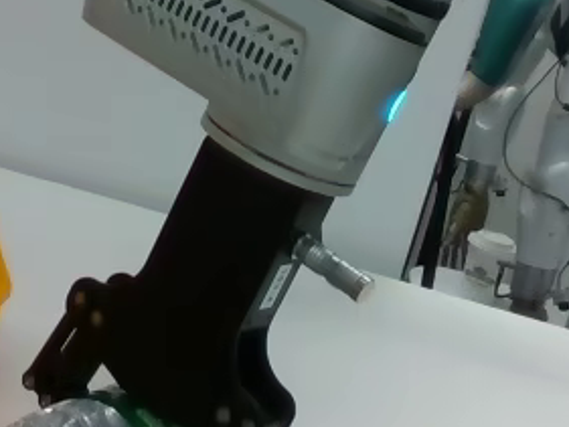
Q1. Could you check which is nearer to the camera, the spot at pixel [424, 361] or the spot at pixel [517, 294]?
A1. the spot at pixel [424, 361]

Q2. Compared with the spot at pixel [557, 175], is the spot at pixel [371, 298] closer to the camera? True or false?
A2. true

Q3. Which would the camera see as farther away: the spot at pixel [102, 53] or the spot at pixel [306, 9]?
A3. the spot at pixel [102, 53]

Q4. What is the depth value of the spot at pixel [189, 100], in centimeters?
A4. 81.2 cm

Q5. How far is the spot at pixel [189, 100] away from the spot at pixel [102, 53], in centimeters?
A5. 6.6 cm

